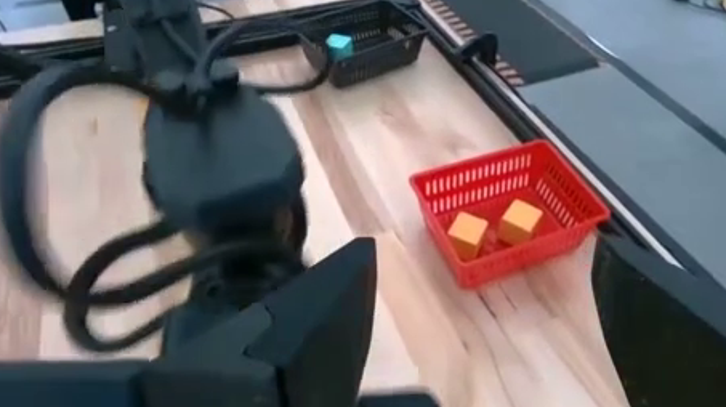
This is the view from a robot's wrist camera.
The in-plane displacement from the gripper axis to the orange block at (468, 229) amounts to 0.7 inches to the right and 6.4 inches down.
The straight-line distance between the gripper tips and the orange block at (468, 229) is 14.6 inches.
